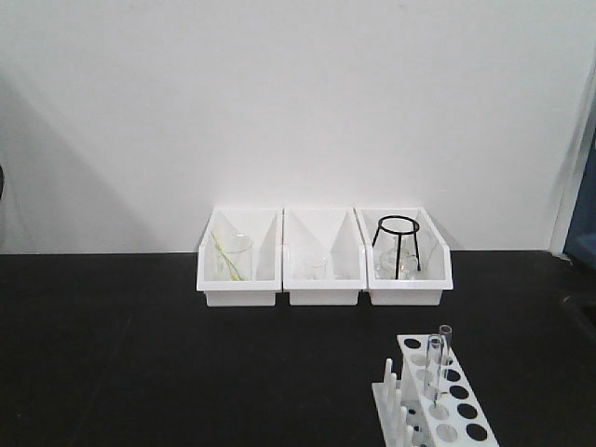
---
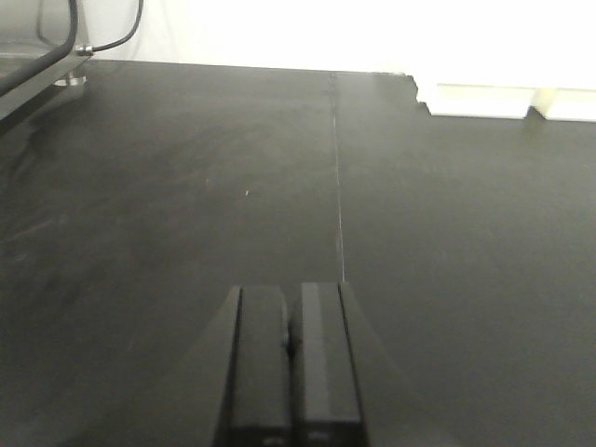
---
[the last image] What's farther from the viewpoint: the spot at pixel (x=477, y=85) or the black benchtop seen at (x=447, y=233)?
spot at pixel (x=477, y=85)

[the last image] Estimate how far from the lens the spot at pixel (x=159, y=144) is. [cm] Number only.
55.0

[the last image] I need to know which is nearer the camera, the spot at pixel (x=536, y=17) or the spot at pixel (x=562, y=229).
spot at pixel (x=562, y=229)

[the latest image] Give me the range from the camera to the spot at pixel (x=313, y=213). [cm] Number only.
43.3

